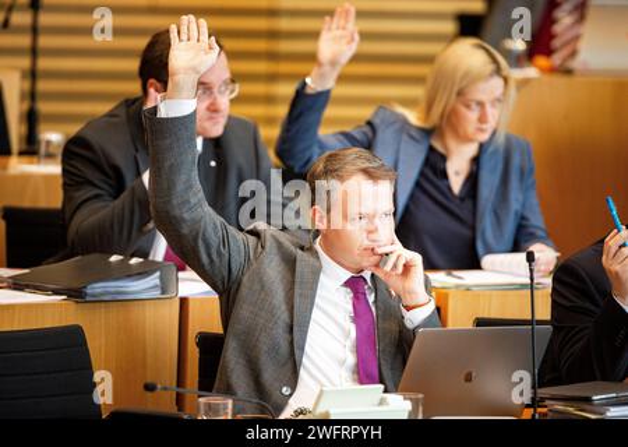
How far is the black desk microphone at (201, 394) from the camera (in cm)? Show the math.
Edges: (144, 383), (273, 410)
Real size across the line of sight ≈ 26.4 cm
Size in the image = √((273 - 144)² + (410 - 383)²) = 132 px
Focal length ≈ 2670 px
Depth = focal length × real size / size in the image = 2670 × 26.4 / 132 = 534.0 cm
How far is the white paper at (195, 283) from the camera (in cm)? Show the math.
Edges: (178, 292), (215, 292)
Real size across the line of sight ≈ 11.9 cm
Size in the image = 215 - 178 = 37 px
Depth = focal length × real size / size in the image = 2670 × 11.9 / 37 = 858.7 cm
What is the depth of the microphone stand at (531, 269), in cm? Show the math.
Edges: (530, 249), (532, 418)
Real size across the line of sight ≈ 37.8 cm
Size in the image = √((532 - 530)² + (418 - 249)²) = 169 px
Depth = focal length × real size / size in the image = 2670 × 37.8 / 169 = 597.2 cm
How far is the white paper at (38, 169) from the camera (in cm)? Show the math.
Edges: (11, 168), (60, 169)
Real size across the line of sight ≈ 23.0 cm
Size in the image = √((60 - 11)² + (169 - 168)²) = 49 px
Depth = focal length × real size / size in the image = 2670 × 23.0 / 49 = 1253.3 cm
